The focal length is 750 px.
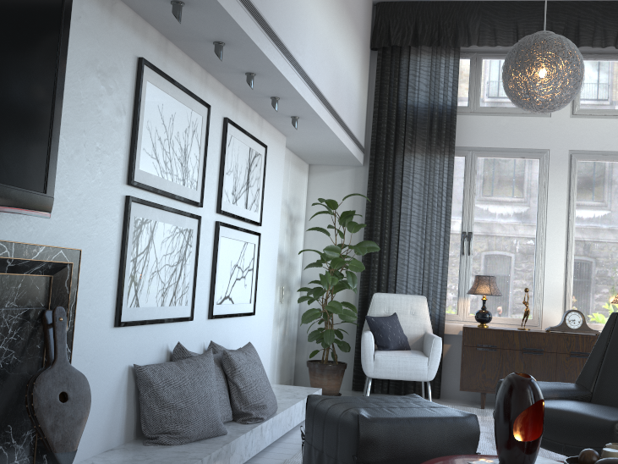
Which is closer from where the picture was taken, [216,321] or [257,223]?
[216,321]

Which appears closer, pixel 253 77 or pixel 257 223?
pixel 253 77

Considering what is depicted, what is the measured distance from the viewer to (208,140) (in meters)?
3.89

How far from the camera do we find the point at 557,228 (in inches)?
237

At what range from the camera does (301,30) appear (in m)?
4.08

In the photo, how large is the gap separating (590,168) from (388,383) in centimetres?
242

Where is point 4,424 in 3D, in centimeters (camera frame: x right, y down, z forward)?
(-91, 57, 229)

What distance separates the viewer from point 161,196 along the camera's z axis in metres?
3.37

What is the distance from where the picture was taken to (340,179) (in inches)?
254

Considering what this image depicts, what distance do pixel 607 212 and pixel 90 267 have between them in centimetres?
451

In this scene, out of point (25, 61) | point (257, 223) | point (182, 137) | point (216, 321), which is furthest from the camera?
point (257, 223)

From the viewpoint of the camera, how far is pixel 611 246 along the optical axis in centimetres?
592

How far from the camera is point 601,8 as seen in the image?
5.91m

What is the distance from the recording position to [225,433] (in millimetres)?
3406

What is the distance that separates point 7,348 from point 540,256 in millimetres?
4654

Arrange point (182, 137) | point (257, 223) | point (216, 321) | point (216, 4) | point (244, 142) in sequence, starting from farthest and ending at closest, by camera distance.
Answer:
1. point (257, 223)
2. point (244, 142)
3. point (216, 321)
4. point (182, 137)
5. point (216, 4)

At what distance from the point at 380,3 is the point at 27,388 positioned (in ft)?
16.1

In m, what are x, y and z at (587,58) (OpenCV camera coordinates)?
(2.30, -1.44, 6.06)

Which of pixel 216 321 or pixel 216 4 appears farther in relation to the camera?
pixel 216 321

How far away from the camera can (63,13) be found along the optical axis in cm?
232

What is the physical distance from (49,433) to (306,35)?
8.72 ft

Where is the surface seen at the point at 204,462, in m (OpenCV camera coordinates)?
(-0.41, 0.90, 2.95)

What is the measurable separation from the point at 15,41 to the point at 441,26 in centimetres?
465
